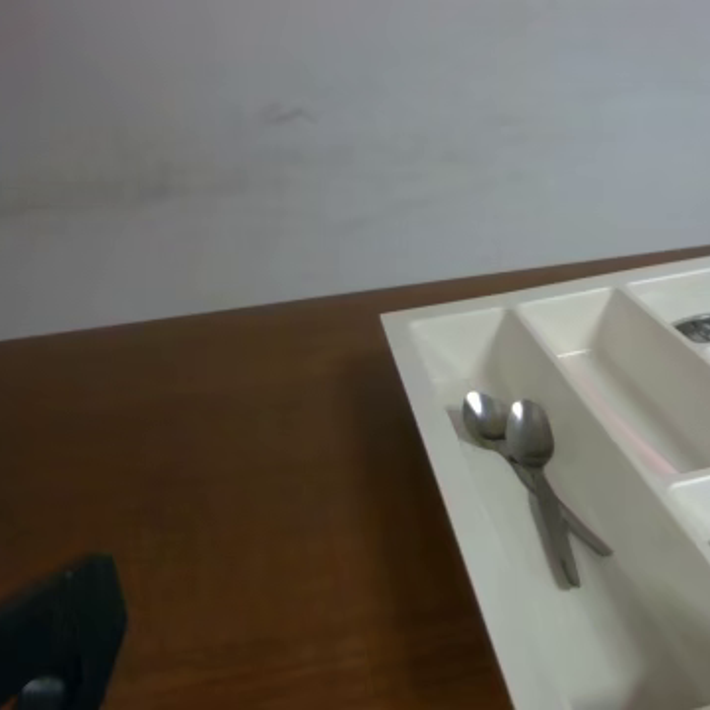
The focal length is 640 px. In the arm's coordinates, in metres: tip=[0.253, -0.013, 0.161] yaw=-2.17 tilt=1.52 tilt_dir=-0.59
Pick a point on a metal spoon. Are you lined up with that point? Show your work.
Metal spoon: pixel (482, 407)
Spot straight below the gripper: below the picture
Gap right in the picture ≈ 0.019 m
Gap up in the picture ≈ 0.268 m
Picture right, in the arm's axes = (cos(yaw), sin(yaw)) = (cos(-2.17), sin(-2.17)) = (-0.564, -0.826)
Picture up, in the arm's axes = (-sin(yaw), cos(yaw)) = (0.826, -0.564)
Move = gap right × picture right + gap up × picture up = 0.019 × (-0.564, -0.826) + 0.268 × (0.826, -0.564) = (0.211, -0.167) m
Target = tip + move = (0.253, -0.013) + (0.211, -0.167) = (0.464, -0.180) m
Length of the move = √(0.211² + (-0.167)²) = 0.269 m
Lined up (within 0.02 m)? 0.269 ≥ 0.02, so no
